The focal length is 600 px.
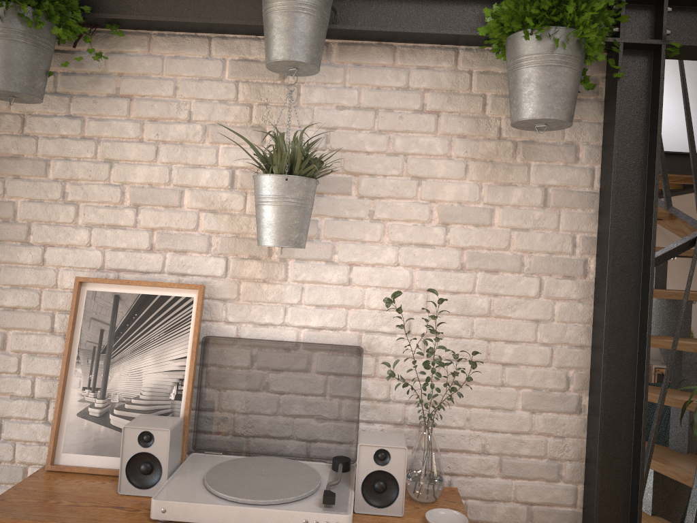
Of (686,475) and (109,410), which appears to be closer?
(109,410)

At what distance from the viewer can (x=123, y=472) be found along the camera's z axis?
1.67 meters

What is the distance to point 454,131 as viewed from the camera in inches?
75.7

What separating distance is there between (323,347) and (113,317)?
67cm

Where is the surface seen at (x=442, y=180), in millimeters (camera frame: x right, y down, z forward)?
(298, -178, 1923)

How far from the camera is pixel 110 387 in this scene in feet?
6.08

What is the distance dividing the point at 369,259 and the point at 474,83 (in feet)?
2.14

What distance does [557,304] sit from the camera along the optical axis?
190 cm

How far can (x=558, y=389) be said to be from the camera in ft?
6.21

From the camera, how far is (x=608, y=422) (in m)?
1.84

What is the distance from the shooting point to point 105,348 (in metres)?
1.88

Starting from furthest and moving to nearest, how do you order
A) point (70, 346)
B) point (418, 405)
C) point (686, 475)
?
point (686, 475), point (70, 346), point (418, 405)

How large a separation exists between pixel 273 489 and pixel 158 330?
620 mm

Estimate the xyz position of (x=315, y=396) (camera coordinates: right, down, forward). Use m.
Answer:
(-0.10, 0.51, 1.90)

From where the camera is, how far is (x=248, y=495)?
155cm

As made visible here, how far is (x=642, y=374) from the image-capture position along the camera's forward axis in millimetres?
1807

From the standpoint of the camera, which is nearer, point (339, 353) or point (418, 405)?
point (418, 405)

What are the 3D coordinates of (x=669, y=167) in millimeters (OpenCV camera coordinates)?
(2271, -486, 4268)

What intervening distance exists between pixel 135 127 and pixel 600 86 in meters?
1.50

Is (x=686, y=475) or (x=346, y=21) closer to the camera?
(x=346, y=21)

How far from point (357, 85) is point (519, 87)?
518 mm

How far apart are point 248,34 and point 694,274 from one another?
6202 millimetres

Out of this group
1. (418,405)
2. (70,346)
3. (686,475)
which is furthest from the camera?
(686,475)
